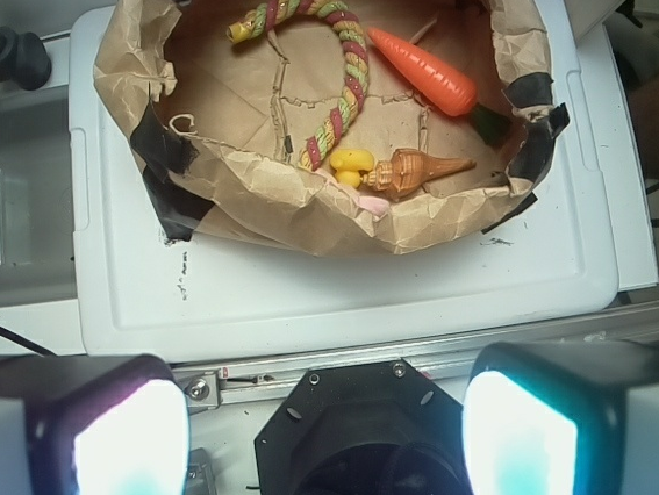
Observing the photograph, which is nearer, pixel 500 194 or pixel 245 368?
pixel 500 194

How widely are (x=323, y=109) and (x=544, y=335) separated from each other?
23.9cm

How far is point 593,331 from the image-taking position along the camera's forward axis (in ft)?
0.944

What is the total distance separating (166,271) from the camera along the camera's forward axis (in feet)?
0.928

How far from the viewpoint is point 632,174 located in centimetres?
29.4

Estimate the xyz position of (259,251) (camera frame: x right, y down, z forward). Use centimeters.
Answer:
(-5.2, 0.3, 28.6)

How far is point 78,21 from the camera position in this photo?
0.295 meters

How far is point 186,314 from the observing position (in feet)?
0.922

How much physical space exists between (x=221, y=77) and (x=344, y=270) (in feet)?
0.589

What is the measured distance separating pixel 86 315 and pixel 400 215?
24.5 centimetres

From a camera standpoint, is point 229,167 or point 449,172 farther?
point 449,172

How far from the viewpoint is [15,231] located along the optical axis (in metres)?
0.286

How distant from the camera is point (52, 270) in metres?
0.284

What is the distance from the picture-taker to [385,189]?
10.92 inches

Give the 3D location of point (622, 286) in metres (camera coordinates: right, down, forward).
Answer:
(0.226, 0.030, 0.289)

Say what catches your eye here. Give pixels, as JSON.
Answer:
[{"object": "pink bunny", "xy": [367, 205]}]

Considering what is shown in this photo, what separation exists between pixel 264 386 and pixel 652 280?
311 millimetres
